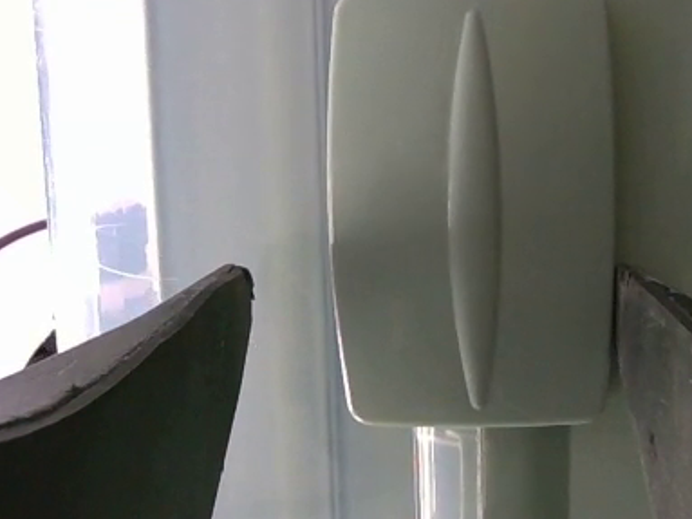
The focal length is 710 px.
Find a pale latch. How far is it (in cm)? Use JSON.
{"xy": [470, 223], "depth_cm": 13.7}
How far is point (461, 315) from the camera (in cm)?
14.0
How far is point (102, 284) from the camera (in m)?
0.188
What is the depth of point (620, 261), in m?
0.151
